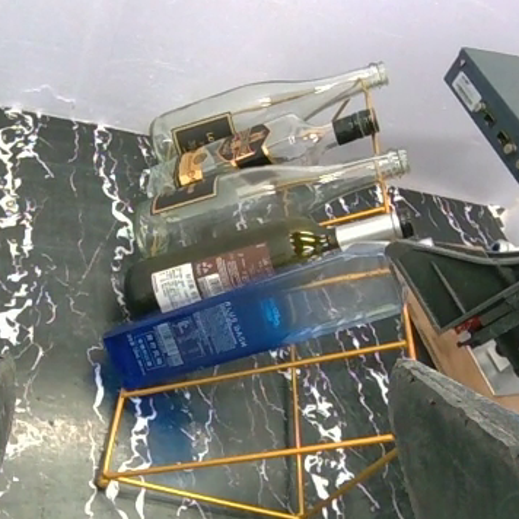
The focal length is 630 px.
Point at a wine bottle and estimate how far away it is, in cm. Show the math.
Pixel: (244, 108)
Edge pixels: (151, 138), (383, 70)
Size in pixels = √((383 - 151)² + (138 - 70)²) = 242 px
Actual size ≈ 29.6 cm
Distance from the camera = focal length · actual size / size in pixels = 630 · 29.6 / 242 = 77.1 cm
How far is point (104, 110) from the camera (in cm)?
86.3
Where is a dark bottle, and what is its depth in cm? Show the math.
Pixel: (175, 277)
Edge pixels: (124, 294), (400, 210)
Size in pixels = √((400 - 124)² + (294 - 210)²) = 288 px
Actual size ≈ 28.5 cm
Distance from the camera = focal length · actual size / size in pixels = 630 · 28.5 / 288 = 62.3 cm
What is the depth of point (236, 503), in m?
0.598
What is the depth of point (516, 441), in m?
0.093
